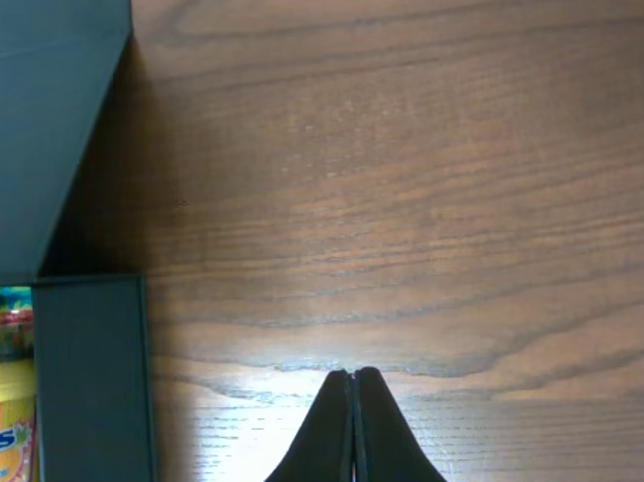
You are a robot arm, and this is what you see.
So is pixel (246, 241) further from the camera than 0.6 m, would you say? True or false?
False.

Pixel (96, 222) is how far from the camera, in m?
0.319 m, roughly.

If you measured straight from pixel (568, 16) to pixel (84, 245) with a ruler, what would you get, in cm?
Roughly 32.9 cm.

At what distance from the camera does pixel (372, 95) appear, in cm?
The camera is 26.5 cm from pixel (372, 95).

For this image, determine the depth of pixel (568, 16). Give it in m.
0.234 m or so.

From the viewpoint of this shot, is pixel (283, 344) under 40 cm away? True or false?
True.

